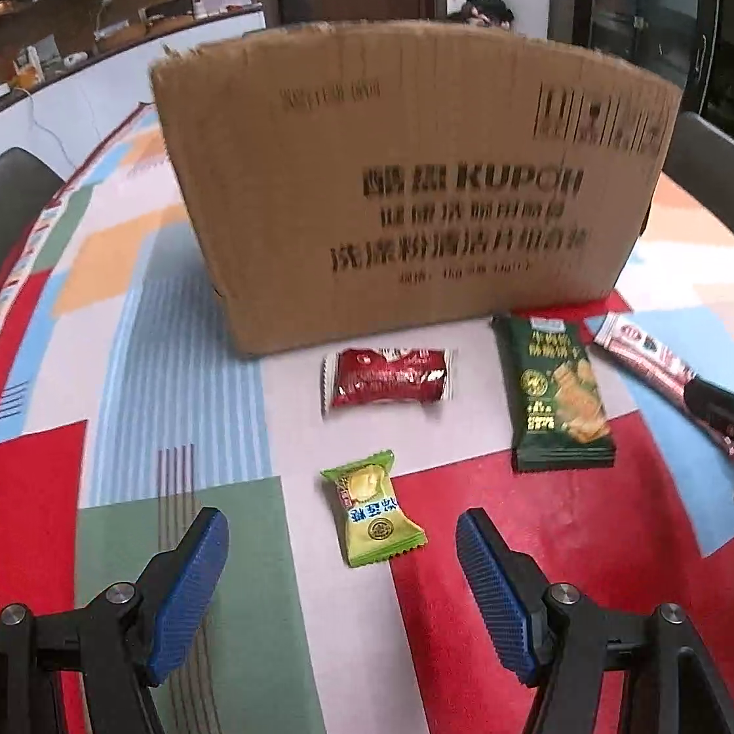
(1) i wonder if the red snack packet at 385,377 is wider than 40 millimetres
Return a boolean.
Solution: false
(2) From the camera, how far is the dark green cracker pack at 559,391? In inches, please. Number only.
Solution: 6.8
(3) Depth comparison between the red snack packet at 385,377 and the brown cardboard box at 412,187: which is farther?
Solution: red snack packet
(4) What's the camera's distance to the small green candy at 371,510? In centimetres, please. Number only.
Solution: 14.8
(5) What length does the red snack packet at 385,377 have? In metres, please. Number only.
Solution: 0.060
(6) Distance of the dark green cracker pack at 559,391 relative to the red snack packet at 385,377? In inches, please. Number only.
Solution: 3.3
